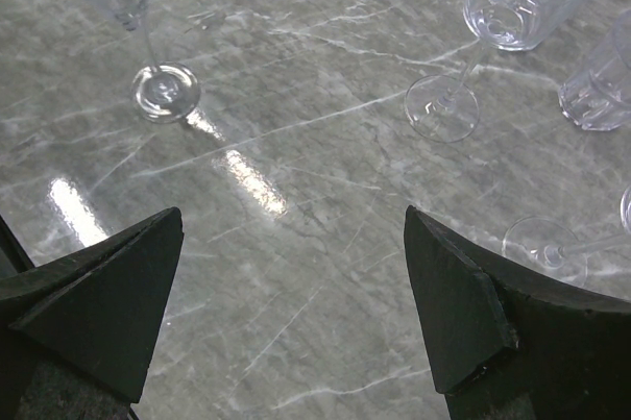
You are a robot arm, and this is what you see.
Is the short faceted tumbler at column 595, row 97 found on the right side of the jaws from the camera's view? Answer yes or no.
yes
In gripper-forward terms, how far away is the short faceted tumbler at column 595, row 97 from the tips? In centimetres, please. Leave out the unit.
21.6
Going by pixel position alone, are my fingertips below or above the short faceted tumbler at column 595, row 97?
below
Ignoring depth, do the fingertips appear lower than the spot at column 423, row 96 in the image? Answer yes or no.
yes
